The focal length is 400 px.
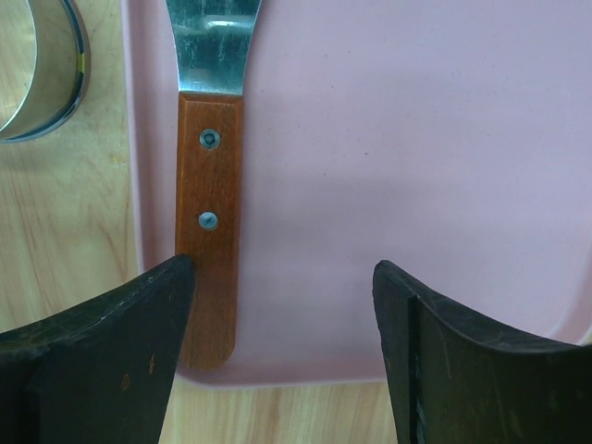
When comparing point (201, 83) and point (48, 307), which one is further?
point (48, 307)

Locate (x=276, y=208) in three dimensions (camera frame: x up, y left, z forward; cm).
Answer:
(0.6, 0.8, 16.7)

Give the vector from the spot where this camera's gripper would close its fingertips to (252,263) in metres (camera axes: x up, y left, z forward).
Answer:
(-0.001, 0.013, 0.024)

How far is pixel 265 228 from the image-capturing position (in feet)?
0.554

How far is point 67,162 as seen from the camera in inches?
5.88

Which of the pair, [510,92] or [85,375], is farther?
[510,92]

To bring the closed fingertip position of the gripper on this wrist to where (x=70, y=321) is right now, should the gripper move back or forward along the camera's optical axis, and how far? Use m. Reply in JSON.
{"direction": "back", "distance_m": 0.059}

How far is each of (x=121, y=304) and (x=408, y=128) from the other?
125 millimetres

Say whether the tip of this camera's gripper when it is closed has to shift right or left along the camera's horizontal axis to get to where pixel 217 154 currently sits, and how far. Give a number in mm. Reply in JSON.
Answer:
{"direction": "left", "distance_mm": 23}

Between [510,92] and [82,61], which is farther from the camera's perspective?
[510,92]

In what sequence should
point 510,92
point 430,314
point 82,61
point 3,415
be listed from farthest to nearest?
1. point 510,92
2. point 82,61
3. point 430,314
4. point 3,415

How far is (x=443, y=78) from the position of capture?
0.520 ft

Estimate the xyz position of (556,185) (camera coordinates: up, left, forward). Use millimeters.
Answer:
(17, -122, 183)

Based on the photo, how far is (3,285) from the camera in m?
0.162

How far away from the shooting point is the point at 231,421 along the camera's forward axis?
20.4 cm

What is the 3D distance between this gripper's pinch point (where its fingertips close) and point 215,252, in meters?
0.028

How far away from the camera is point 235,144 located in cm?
14.6

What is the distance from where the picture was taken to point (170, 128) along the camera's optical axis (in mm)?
150

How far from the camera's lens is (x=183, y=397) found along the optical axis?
0.637 ft

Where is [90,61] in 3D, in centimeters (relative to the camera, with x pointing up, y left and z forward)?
(5.7, 7.3, 13.9)

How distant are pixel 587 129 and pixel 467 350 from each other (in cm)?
16.2

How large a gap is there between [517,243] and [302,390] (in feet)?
0.425

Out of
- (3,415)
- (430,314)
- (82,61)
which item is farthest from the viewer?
(82,61)

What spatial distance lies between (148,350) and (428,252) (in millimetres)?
130

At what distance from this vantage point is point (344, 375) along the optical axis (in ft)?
0.665

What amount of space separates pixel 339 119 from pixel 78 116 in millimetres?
98

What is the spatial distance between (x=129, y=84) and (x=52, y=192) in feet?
0.173
